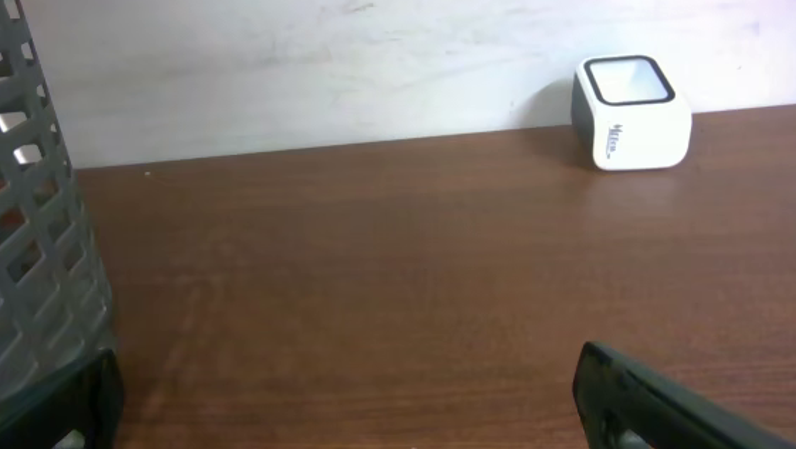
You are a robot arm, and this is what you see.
Lateral offset direction of the grey basket near 2,282 relative to the TCP: left or right? Reply in plain English.
Horizontally, the grey basket near 2,282 is offset from the gripper to the left.

Would a 60 mm advance of the TCP along its approach vector fall short of the grey basket near 2,282? Yes or no?
Yes

